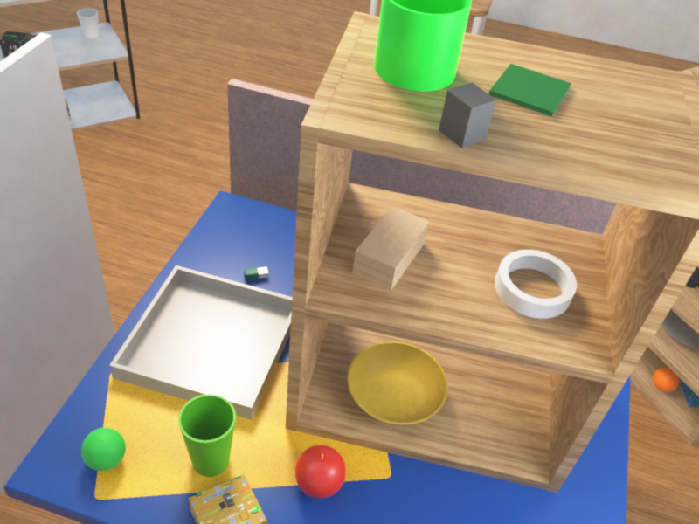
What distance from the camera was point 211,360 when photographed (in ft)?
3.669

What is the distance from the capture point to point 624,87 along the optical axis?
0.786m

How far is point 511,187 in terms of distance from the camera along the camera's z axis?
1.294 metres

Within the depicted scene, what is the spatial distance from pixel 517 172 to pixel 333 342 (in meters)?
0.559

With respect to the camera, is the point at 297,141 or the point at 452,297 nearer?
the point at 452,297

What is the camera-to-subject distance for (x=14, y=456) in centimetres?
158.4

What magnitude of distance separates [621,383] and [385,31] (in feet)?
1.578

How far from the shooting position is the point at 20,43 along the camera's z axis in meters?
2.319

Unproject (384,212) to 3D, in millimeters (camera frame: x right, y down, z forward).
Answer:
(48, -69, 993)

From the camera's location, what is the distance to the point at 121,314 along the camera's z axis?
1968 millimetres

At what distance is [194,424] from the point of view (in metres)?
0.969

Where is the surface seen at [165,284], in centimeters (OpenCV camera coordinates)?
(-30.5, 3.7, 118.4)

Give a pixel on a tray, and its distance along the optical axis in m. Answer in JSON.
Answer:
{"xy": [207, 340], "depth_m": 1.146}

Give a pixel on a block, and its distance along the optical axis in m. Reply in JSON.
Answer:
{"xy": [467, 114], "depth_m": 0.651}

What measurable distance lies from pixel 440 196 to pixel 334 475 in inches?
24.09

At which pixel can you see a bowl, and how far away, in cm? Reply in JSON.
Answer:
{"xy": [397, 382], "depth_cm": 109.9}

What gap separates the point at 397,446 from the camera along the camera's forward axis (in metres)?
1.024

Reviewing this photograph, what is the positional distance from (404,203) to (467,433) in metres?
0.350

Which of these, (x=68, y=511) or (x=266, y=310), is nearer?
(x=68, y=511)

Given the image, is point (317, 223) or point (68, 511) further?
point (68, 511)

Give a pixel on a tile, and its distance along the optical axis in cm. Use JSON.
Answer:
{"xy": [530, 89], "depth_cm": 75.4}
